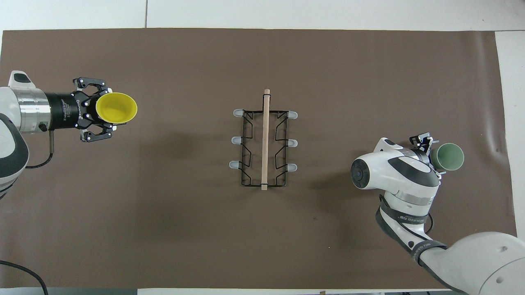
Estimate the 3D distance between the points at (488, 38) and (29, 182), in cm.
148.9
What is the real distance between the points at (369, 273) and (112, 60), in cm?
101.5
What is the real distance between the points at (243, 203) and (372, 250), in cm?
40.0
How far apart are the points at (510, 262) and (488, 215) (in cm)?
58.5
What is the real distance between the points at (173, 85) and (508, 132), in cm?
104.2
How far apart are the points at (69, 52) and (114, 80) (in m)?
0.170
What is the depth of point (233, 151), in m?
0.856
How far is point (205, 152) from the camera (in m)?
0.854
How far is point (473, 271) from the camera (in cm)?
40.6
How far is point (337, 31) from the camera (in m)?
0.900
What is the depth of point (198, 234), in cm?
82.9
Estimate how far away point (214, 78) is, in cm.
88.3
